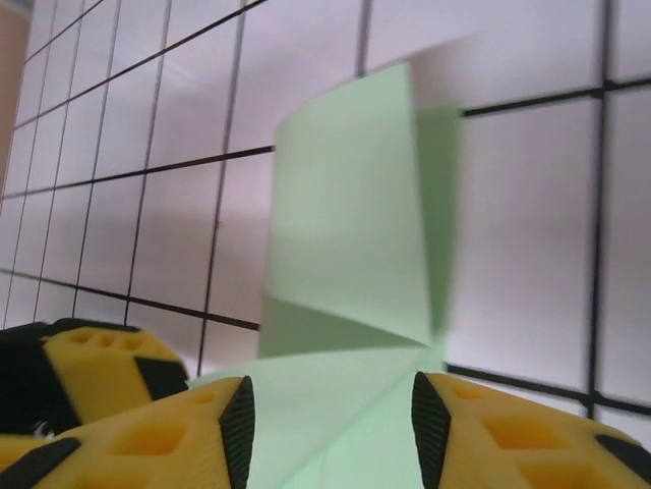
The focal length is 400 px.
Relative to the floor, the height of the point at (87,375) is 0.07 m.
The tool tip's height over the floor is 0.07 m.
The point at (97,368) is 0.07 m above the floor.
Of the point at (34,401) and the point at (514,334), the point at (514,334) is lower.
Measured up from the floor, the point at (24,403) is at 0.09 m.
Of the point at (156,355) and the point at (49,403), the point at (156,355) is lower.
